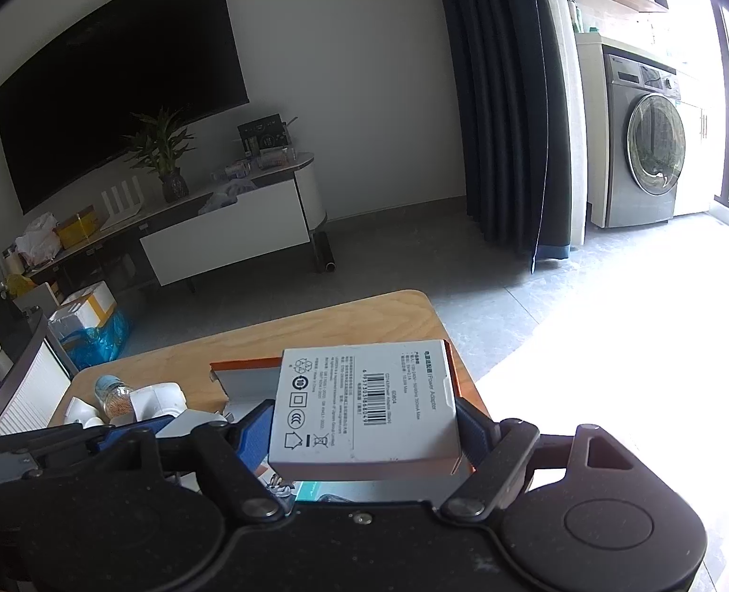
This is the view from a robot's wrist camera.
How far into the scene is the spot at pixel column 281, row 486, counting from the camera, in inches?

8

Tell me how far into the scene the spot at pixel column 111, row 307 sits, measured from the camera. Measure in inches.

45

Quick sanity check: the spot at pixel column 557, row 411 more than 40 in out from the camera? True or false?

False

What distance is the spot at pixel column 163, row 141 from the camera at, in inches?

42

